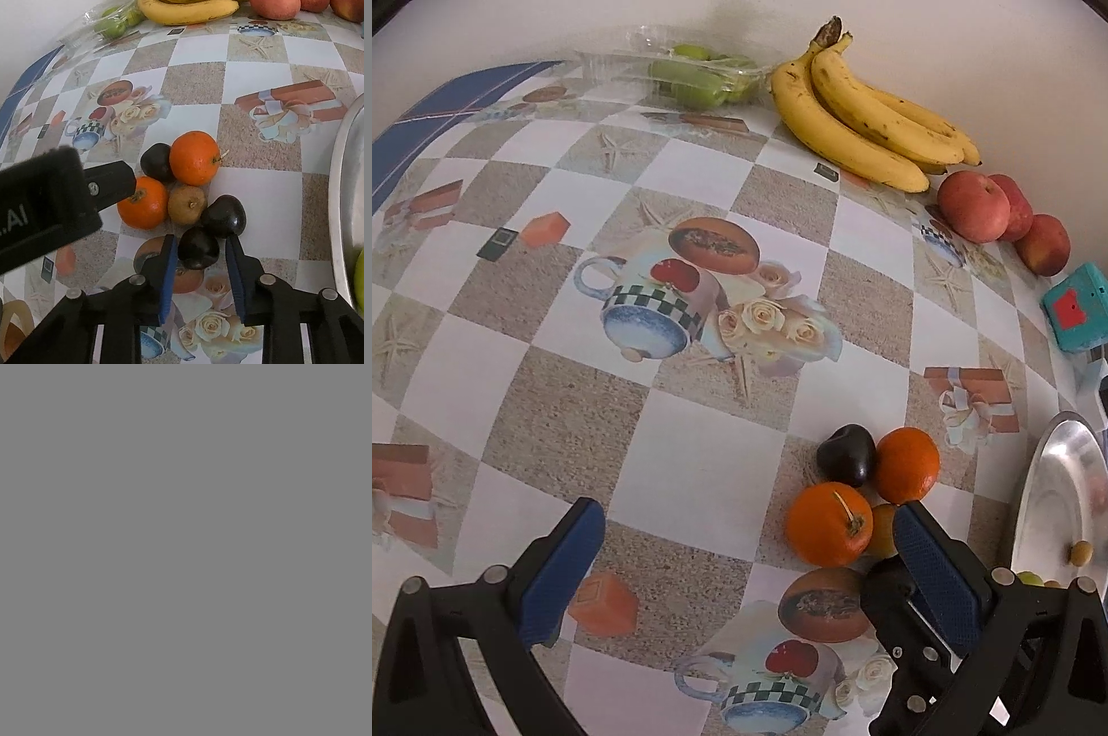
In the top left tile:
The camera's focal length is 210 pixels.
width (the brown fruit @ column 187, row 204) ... 2.3 cm
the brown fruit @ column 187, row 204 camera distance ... 12.6 cm
